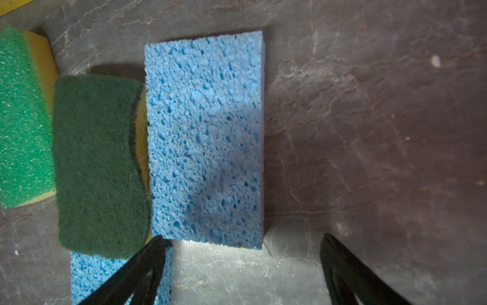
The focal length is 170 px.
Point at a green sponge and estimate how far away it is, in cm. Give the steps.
Pixel: (104, 208)
Edges: (96, 76), (105, 256)
Apparent size = √((105 - 96)² + (256 - 76)²) = 180 px
True size ≈ 11.0 cm
Distance from the camera = focal length × true size / apparent size = 170 × 11.0 / 180 = 10.4 cm
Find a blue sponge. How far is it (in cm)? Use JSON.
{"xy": [203, 80], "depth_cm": 10.2}
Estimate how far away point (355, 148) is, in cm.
10.2
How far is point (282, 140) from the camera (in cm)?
11.0
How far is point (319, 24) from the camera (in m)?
0.101
